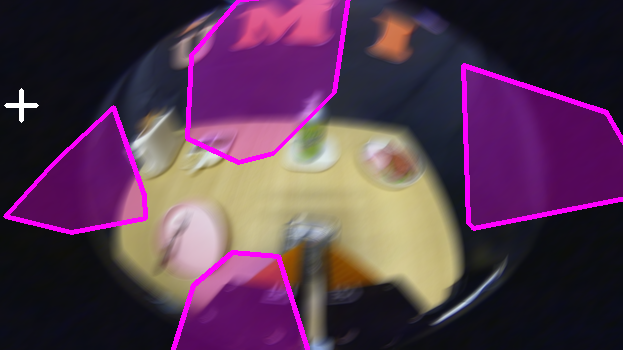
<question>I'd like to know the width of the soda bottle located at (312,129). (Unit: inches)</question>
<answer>about 2.3 inches</answer>
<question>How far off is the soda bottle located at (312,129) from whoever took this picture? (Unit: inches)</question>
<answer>about 13.2 inches</answer>
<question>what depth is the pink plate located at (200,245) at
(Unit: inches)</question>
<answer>about 9.8 inches</answer>
